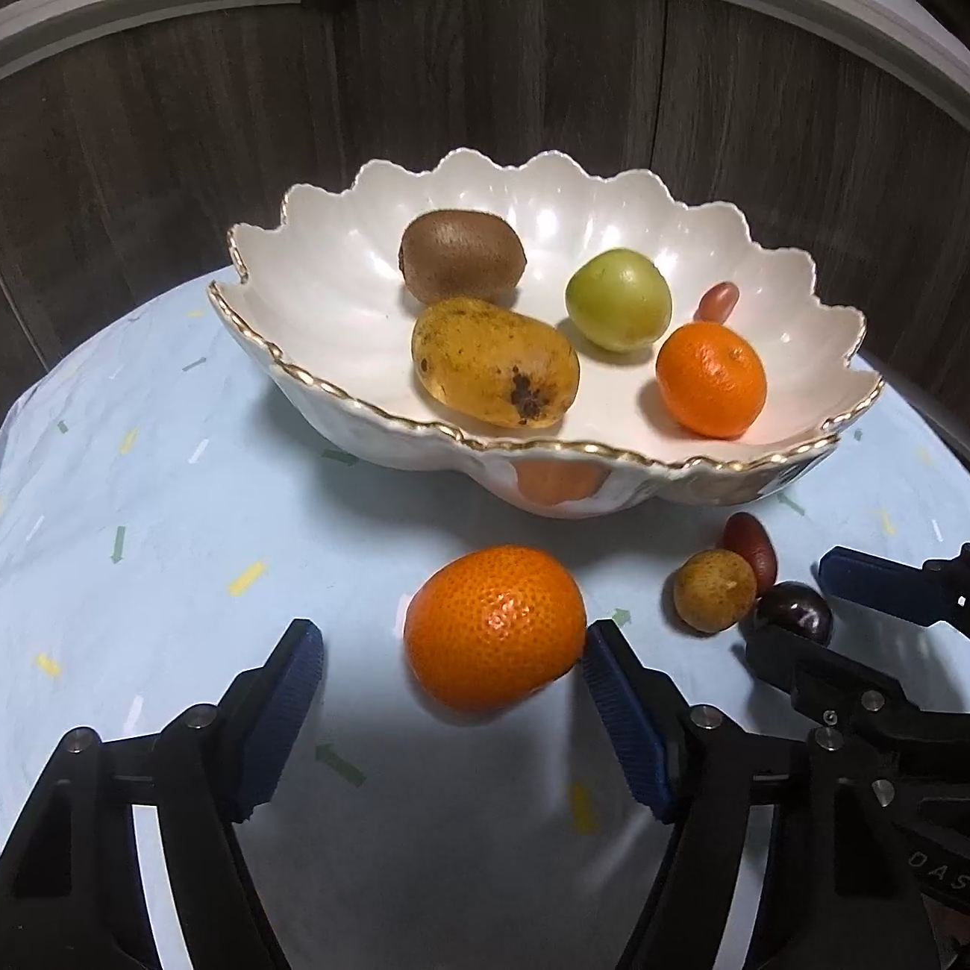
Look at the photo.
how wide would u say the orange at (495, 624) is
Options: 0.03 metres | 0.04 metres | 0.07 metres

0.04 metres

What's the camera's distance to the orange at (495, 624)?
Options: 0.03 metres | 0.09 metres | 0.06 metres | 0.02 metres

0.09 metres

Measure how far the white scalloped bowl at (321, 308) and the light blue cloth at (500, 843) are from each other.
Options: 0.46 metres | 0.22 metres

0.22 metres

